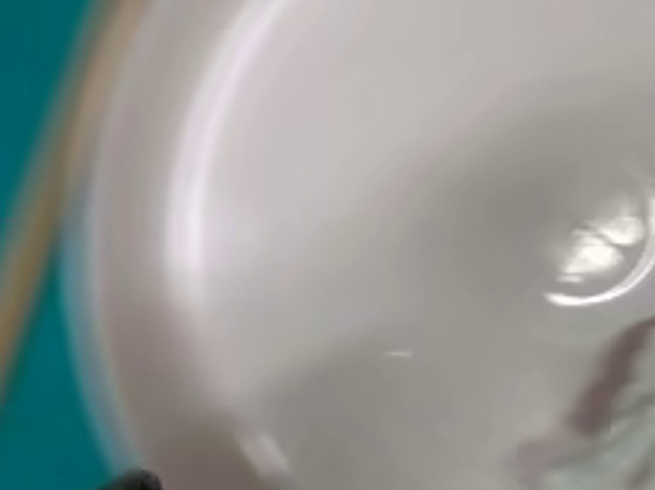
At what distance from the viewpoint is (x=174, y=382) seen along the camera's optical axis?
194 millimetres

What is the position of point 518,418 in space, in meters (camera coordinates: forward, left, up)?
(0.190, -0.039, -0.035)

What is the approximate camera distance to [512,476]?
189mm

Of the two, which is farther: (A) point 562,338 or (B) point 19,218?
(B) point 19,218

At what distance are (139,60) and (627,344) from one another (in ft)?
0.363

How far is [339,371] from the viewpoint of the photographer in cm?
19.6

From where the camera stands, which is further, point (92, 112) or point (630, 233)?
point (92, 112)

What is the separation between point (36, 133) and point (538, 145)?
106 mm

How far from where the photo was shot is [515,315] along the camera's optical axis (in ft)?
0.628

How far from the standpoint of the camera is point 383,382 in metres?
0.194

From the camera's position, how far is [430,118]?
0.196 metres

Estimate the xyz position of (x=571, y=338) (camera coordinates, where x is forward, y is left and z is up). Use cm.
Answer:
(18.9, -4.9, -1.9)

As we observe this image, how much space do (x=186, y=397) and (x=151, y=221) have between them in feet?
0.114

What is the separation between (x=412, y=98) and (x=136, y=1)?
6.4 centimetres

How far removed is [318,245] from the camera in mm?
198

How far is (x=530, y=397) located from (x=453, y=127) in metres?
0.057

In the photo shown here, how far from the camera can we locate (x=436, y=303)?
0.194 m

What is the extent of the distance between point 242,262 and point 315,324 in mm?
19

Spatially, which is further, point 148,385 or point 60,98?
point 60,98

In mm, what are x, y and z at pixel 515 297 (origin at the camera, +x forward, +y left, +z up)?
(192, -38, -11)

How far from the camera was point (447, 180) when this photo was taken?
0.640ft
